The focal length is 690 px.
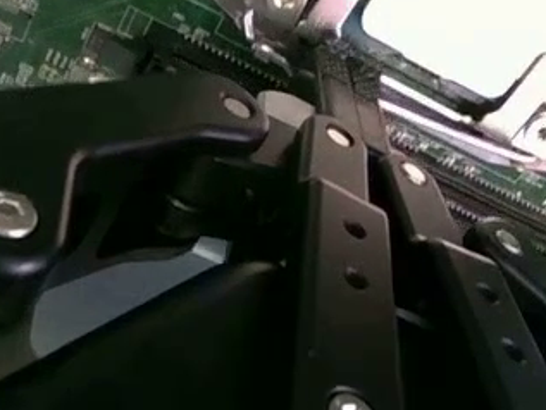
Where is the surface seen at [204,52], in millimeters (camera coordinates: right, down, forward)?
(-15, -34, 151)

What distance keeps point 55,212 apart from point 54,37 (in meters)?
0.088

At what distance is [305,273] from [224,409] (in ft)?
0.060

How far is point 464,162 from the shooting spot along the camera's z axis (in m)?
0.170

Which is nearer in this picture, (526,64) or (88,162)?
(88,162)

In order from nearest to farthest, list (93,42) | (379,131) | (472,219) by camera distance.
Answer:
(379,131) < (93,42) < (472,219)

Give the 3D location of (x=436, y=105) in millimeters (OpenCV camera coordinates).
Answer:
(38, -23, 156)

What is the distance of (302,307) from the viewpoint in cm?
7.6

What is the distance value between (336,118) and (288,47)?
32 mm

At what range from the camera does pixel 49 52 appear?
153 mm

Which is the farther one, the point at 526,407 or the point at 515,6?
the point at 515,6

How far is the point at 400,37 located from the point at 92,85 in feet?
0.235

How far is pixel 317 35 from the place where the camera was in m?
0.143

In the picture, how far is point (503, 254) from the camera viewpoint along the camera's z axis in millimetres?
113

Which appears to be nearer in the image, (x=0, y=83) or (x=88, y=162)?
(x=88, y=162)

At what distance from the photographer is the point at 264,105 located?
125 millimetres

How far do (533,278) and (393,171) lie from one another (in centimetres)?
2.8

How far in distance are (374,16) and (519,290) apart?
0.209ft

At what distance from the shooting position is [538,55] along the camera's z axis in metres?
0.146

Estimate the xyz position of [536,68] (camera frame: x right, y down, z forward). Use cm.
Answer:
(5.8, -3.0, 14.7)

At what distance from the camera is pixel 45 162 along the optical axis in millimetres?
81

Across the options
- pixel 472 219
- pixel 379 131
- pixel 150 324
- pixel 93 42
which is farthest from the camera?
pixel 472 219

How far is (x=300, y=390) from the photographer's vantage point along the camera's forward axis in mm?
66
